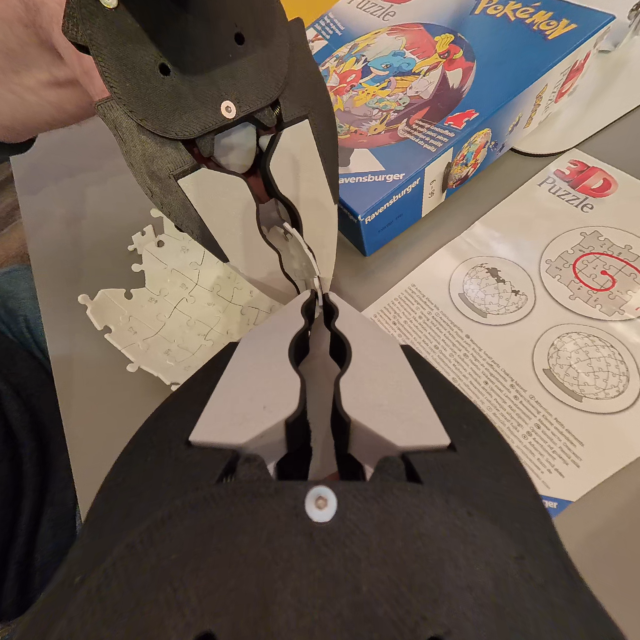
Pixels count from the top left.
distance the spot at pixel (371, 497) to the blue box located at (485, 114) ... 21 cm
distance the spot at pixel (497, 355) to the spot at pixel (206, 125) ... 19 cm
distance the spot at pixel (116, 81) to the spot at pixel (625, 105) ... 32 cm
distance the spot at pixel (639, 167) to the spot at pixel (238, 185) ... 26 cm
